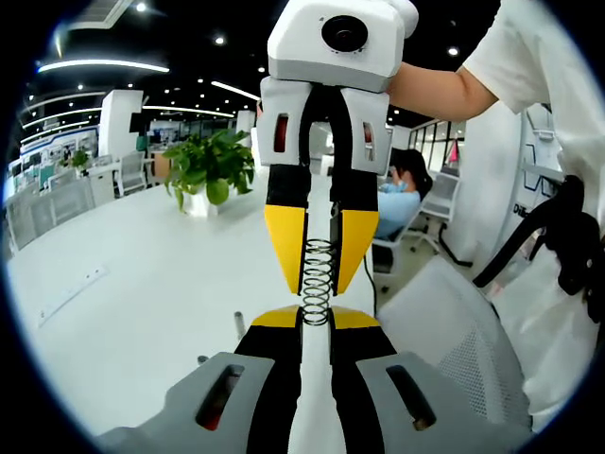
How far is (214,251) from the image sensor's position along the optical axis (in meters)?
0.46

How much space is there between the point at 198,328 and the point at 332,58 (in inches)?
14.06

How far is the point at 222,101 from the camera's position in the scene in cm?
501.2

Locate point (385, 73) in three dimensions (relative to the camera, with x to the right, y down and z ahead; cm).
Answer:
(4.2, -8.3, 8.4)

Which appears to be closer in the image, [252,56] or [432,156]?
[252,56]

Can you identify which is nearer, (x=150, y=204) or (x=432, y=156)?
(x=150, y=204)

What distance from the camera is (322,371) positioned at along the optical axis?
0.22 metres

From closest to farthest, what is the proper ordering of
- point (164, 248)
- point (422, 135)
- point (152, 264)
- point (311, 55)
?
point (311, 55) → point (152, 264) → point (164, 248) → point (422, 135)

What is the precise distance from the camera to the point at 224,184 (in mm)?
570

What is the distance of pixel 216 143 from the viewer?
54.0 centimetres

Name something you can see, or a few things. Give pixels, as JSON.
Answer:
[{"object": "bright steel coil spring", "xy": [317, 278]}]

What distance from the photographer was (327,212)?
845 mm

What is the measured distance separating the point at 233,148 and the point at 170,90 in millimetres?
6064

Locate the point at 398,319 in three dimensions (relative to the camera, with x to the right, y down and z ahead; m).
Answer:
(0.143, 0.159, 0.278)

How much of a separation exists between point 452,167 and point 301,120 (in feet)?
9.09

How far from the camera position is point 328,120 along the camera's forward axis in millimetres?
128

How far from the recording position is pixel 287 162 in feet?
0.33

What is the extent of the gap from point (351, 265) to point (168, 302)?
1.145ft
